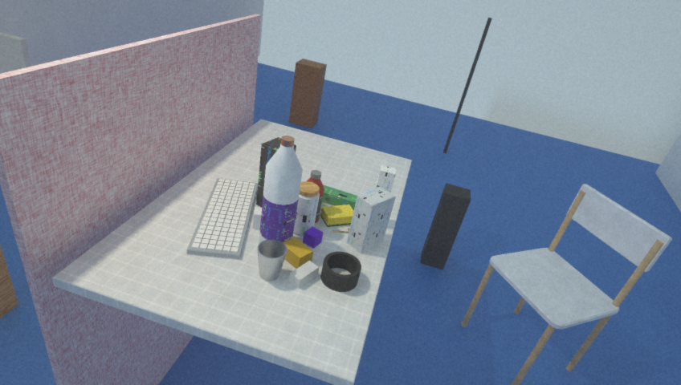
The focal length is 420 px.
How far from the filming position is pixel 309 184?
3.709 ft

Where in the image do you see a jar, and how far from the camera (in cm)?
[306,207], 111.6 cm

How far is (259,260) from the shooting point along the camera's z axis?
971 millimetres

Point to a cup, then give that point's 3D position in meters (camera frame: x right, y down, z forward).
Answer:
(271, 265), at (-0.160, 0.168, 0.964)

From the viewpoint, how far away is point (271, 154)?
3.780 feet

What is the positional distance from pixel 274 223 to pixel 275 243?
0.054 metres

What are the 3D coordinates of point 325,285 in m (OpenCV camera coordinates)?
(-0.036, 0.226, 1.018)

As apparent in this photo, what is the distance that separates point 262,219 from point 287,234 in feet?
0.249

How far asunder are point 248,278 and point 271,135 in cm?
83.5

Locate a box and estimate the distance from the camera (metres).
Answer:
(370, 219), 1.095 metres

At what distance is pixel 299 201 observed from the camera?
1113 millimetres

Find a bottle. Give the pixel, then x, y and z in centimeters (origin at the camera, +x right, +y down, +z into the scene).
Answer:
[281, 193], at (-14.0, 0.3, 99.1)

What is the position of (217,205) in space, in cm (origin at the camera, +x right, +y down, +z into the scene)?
(-35.2, 3.8, 119.4)

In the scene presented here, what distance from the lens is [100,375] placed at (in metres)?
1.250

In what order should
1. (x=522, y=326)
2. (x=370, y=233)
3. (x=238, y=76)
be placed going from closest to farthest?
(x=370, y=233)
(x=238, y=76)
(x=522, y=326)

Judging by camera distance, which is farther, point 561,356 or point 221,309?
point 561,356

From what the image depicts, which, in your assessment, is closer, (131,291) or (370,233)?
(131,291)

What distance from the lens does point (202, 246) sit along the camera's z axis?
1036 millimetres

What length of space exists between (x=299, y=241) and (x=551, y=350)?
1778 millimetres

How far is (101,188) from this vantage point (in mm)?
1026

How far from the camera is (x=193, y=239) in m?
1.057
